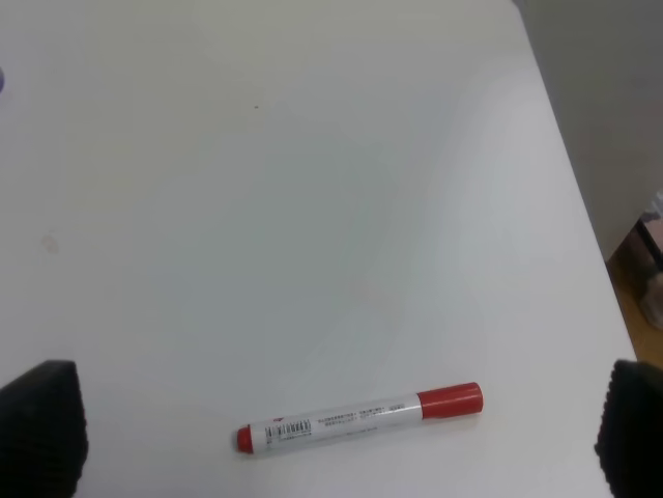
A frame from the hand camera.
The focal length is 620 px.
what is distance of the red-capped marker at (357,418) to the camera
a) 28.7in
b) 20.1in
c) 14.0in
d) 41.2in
c
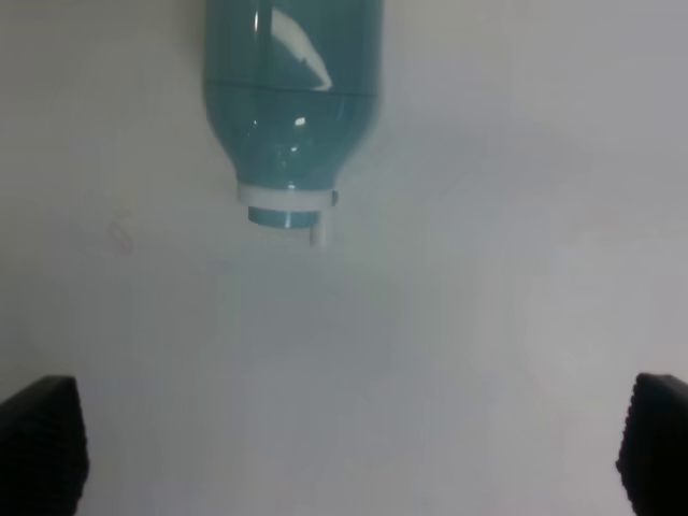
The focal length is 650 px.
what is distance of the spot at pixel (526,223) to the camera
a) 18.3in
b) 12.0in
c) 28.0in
b
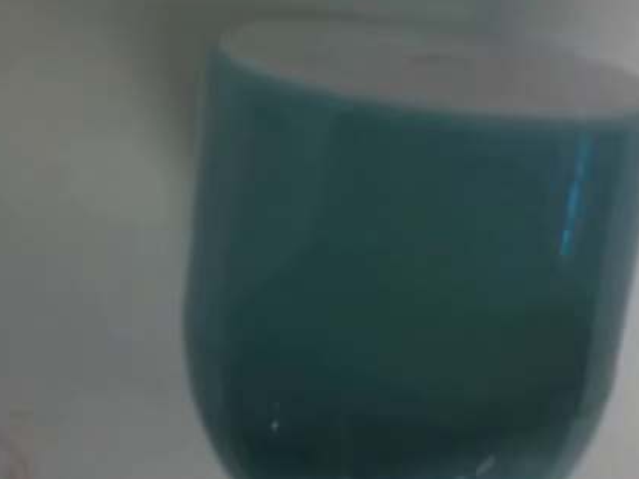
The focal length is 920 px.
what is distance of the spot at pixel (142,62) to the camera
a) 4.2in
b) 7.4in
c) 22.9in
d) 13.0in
b
